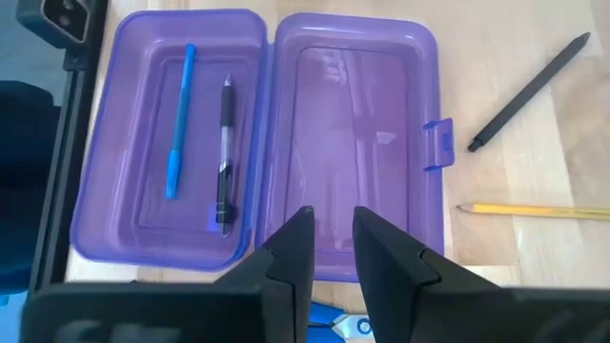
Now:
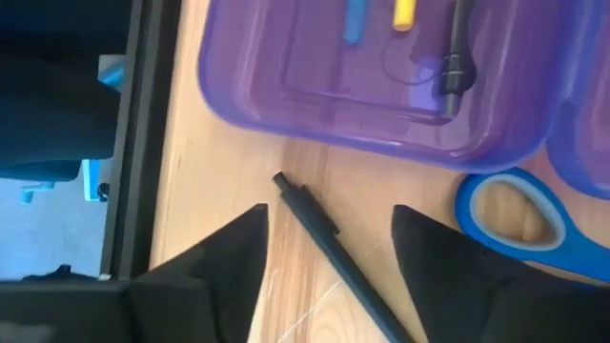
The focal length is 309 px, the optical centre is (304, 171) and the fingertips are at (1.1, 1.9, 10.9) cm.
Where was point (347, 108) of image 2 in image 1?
[174, 234]
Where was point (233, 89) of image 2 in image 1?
[105, 231]
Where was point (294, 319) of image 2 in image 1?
out of view
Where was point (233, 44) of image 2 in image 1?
[102, 206]
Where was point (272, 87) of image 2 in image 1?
[129, 227]
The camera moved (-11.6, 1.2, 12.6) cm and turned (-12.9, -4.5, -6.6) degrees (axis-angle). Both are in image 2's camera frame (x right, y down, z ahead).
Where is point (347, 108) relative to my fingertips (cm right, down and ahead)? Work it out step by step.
Same point in image 1: (174, 234)
Lens distortion: small
Corrected for the turn = (174, 234) rotated by (12.9, 4.5, 6.6) degrees = (201, 150)
Parallax in x = 201 - 347 = -146 px
Pixels from centre = 201 - 304 = -103 px
Depth = (focal length × move right - pixels from centre × move ahead) / parallax = (309 × (-11.6) - (-103) × 12.6) / (-146) = (-3584.4 - (-1297.8)) / (-146) = -2286.6 / (-146) = 15.7 cm
Right of the camera = (x - centre x) × depth / focal length = (347 - 304) × 15.7 / 309 = 2.2 cm
Down from the camera = (y - centre y) × depth / focal length = (108 - 171) × 15.7 / 309 = -3.2 cm
From the fingertips = (right, down, depth) - fingertips = (2.2, -3.2, 15.7) - (1.1, 1.9, 10.9) = (1.1, -5.1, 4.8) cm
Between the fingers? no
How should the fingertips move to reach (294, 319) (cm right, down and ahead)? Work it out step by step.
Same point in image 1: out of view, so can't triangulate
Depth by eye ≈ 15.1 cm
Right of the camera = (x - centre x) × depth / focal length = (294 - 304) × 15.1 / 309 = -0.5 cm
Down from the camera = (y - centre y) × depth / focal length = (319 - 171) × 15.1 / 309 = 7.2 cm
From the fingertips = (right, down, depth) - fingertips = (-0.5, 7.2, 15.1) - (1.1, 1.9, 10.9) = (-1.6, 5.3, 4.2) cm
Between the fingers? no
